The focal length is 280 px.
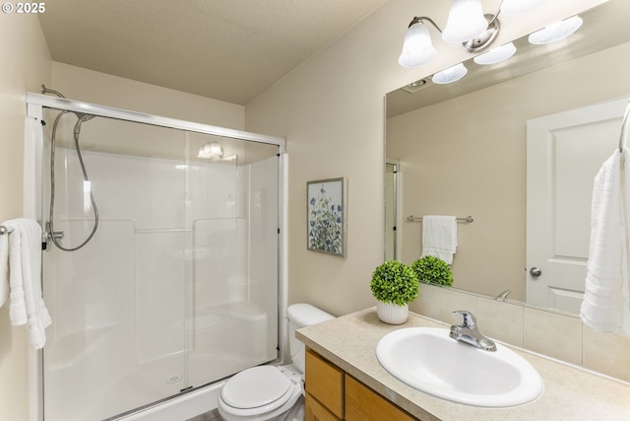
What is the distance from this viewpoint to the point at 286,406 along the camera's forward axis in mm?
1512

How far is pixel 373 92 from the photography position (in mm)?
1527

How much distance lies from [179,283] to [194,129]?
117cm

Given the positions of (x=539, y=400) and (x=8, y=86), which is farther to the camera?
(x=8, y=86)

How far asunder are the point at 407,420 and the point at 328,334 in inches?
16.8

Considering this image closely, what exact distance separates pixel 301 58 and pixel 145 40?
3.35 ft

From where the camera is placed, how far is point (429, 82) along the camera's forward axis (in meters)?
1.29

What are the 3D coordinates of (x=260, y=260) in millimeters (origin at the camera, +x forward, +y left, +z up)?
(2369, 459, -422)

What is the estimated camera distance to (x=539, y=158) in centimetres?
98

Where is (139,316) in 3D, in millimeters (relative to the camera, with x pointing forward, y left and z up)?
(2121, 1322, -800)

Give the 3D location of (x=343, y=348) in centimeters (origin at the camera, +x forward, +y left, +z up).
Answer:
(101, -10, -49)

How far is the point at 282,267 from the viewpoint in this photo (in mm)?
2303

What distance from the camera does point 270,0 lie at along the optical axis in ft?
4.78

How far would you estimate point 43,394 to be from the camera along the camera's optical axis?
1527 mm

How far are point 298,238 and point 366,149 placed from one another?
915 mm

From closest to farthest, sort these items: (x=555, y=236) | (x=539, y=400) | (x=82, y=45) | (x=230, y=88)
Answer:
(x=539, y=400)
(x=555, y=236)
(x=82, y=45)
(x=230, y=88)

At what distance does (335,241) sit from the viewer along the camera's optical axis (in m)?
1.77

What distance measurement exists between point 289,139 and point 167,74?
1.13 m

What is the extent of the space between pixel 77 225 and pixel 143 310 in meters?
0.77

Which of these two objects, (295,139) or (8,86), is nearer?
(8,86)

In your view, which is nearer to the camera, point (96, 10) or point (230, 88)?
point (96, 10)

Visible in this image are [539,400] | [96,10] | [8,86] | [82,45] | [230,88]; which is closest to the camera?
[539,400]

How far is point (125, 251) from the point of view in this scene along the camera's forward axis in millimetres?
2080
